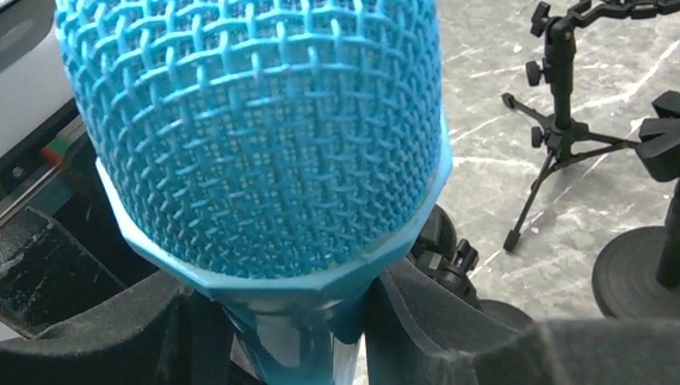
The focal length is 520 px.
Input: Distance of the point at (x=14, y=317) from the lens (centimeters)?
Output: Around 10.6cm
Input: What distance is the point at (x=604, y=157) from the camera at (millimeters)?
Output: Around 540mm
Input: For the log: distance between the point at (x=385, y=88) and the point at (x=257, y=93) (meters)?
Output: Around 0.015m
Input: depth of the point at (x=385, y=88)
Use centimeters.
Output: Around 6.0cm
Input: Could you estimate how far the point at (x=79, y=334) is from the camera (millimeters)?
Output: Around 70mm
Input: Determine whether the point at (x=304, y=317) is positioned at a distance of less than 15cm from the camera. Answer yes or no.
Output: Yes
